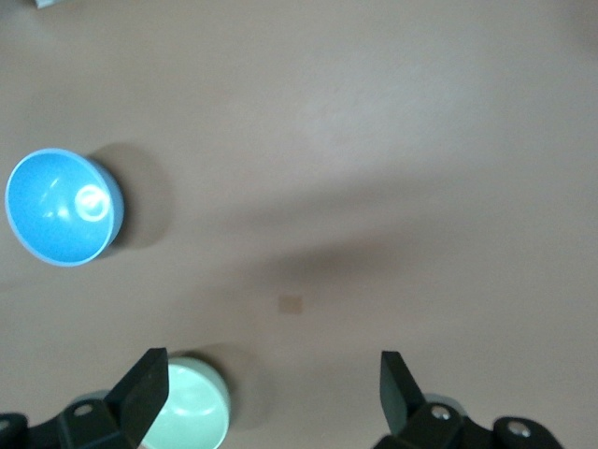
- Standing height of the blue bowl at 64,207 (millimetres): 54
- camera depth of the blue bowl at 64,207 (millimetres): 454
